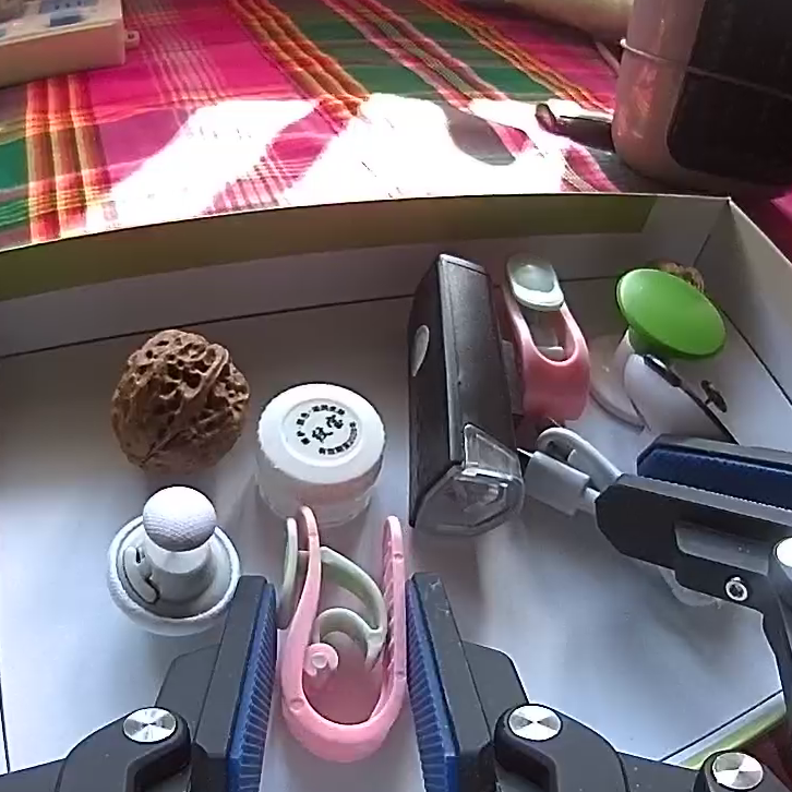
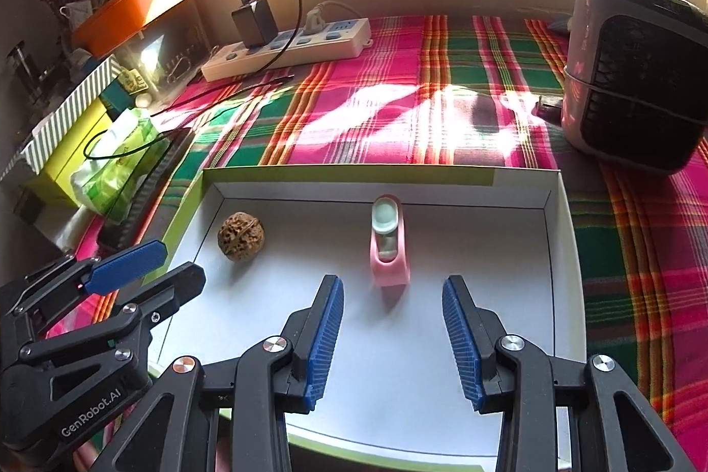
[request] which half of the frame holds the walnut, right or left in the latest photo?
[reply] left
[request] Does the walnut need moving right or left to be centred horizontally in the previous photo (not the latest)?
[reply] right
